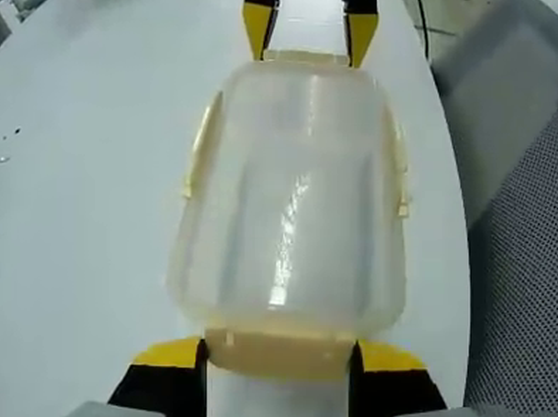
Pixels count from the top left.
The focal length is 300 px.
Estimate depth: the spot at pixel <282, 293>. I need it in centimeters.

18.3 centimetres

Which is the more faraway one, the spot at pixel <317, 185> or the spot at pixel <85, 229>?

the spot at pixel <85, 229>

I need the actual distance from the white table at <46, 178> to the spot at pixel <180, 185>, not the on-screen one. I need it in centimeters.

19.3 centimetres

